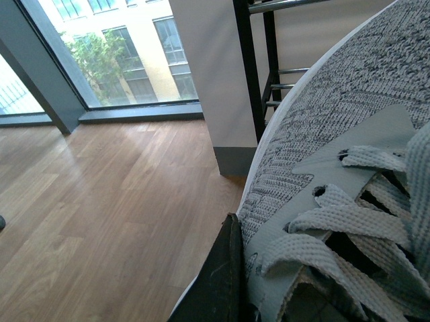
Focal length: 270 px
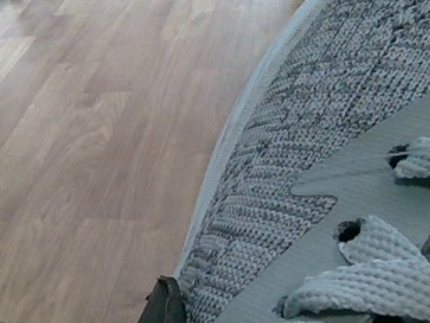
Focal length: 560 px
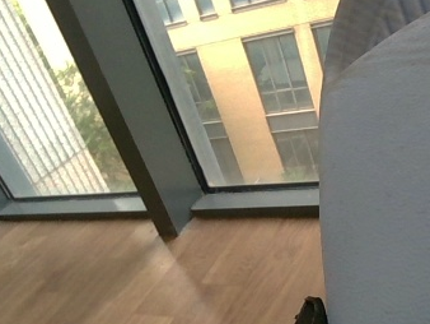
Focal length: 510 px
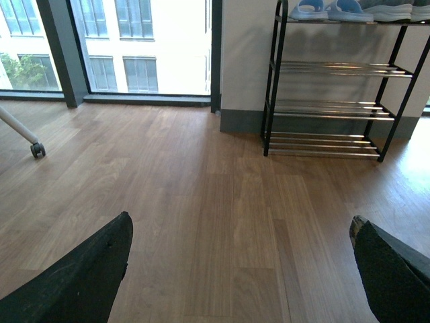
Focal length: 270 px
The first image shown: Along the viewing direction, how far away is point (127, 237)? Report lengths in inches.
roughly 30.3 inches
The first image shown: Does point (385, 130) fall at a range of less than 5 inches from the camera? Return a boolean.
true
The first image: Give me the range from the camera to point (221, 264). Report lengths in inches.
roughly 2.7 inches
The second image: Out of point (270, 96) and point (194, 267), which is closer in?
point (194, 267)
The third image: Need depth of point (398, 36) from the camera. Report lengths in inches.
roughly 3.3 inches
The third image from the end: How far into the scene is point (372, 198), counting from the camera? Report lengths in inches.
roughly 3.3 inches
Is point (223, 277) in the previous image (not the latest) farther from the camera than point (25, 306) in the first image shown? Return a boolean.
true
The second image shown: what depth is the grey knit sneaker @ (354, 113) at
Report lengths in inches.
roughly 3.9 inches
